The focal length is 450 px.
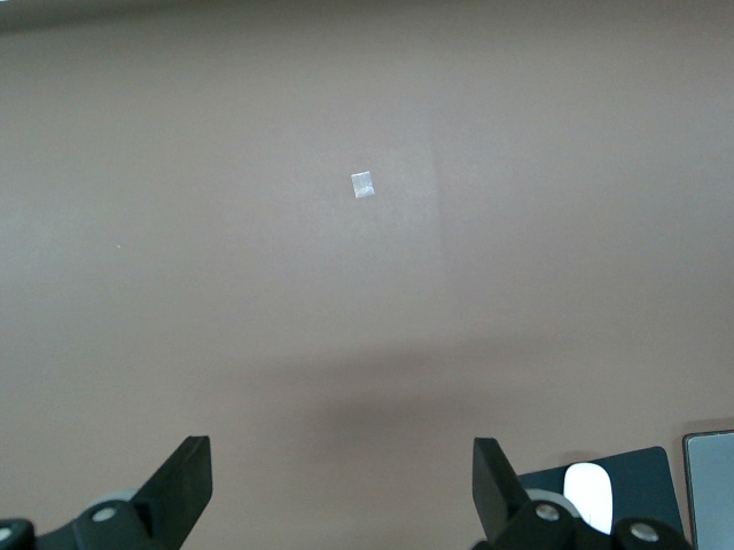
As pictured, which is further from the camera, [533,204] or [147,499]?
[533,204]

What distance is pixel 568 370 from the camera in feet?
1.829

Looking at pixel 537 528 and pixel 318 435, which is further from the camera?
pixel 318 435

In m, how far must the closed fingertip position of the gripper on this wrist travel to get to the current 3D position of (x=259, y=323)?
0.427

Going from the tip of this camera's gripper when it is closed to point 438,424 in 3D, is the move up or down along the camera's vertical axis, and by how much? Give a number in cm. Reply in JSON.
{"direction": "down", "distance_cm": 12.3}

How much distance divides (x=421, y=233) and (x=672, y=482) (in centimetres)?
44.6

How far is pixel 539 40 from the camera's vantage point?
1.765 feet

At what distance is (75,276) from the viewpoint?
0.579 metres

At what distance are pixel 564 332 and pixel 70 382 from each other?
2.122ft

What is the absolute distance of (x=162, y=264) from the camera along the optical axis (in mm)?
573

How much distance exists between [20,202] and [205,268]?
0.263 meters

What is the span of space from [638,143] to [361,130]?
34.0cm

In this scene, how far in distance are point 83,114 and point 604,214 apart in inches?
26.54

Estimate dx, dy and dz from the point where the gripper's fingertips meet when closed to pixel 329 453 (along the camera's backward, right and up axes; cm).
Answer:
(-41.2, -4.3, -16.3)

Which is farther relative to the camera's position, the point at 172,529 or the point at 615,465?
the point at 615,465

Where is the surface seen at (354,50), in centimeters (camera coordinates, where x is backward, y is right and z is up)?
(-54.9, -1.9, 28.5)

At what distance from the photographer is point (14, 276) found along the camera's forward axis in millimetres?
583

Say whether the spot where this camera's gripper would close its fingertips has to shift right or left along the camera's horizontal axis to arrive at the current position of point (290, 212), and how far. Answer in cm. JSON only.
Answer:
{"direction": "left", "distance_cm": 9.1}

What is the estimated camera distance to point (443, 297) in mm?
559

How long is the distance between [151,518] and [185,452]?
0.024 meters

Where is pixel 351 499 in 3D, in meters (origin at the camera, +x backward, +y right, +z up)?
(-0.578, -0.025, -0.286)

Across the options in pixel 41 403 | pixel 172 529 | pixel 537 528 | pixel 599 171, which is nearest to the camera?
pixel 537 528

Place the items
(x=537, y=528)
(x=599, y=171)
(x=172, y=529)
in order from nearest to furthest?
(x=537, y=528)
(x=172, y=529)
(x=599, y=171)

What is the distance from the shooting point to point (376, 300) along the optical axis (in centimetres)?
56.3

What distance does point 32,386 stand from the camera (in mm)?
588

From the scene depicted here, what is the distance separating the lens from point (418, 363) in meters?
0.565

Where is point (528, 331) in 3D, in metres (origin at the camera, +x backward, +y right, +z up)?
(-0.557, 0.198, -0.065)
